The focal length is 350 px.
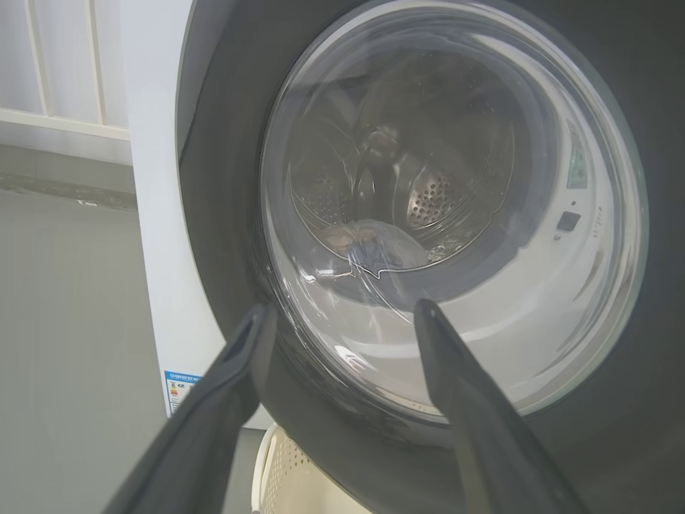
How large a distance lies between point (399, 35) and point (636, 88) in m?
0.201

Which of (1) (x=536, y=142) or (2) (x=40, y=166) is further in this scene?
(2) (x=40, y=166)

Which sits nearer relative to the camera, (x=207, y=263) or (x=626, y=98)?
(x=626, y=98)

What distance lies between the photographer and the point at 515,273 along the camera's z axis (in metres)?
0.421

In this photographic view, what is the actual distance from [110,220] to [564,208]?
109.9cm

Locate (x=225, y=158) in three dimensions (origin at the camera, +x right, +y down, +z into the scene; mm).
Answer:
(-106, -89, 316)

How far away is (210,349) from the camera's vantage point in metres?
0.475

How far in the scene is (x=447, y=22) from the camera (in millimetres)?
288

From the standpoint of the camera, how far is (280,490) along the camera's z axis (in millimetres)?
481

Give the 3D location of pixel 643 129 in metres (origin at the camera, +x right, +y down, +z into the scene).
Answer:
(0.254, -0.107, 0.275)

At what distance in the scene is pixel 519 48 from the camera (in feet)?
0.953

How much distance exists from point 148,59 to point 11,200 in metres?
1.039

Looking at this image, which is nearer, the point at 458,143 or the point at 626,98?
the point at 626,98

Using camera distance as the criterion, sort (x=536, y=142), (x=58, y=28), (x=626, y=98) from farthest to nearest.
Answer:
(x=58, y=28) > (x=536, y=142) > (x=626, y=98)

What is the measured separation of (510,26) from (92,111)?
3.717ft

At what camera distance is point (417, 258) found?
431mm

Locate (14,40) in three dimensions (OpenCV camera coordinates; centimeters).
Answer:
(-86.8, -57.2, 87.5)

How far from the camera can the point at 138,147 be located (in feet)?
1.111

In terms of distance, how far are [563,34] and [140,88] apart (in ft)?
1.191

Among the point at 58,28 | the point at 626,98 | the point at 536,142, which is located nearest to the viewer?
the point at 626,98

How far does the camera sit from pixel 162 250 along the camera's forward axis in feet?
1.307

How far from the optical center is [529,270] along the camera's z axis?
415 mm

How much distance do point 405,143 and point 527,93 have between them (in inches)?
4.91
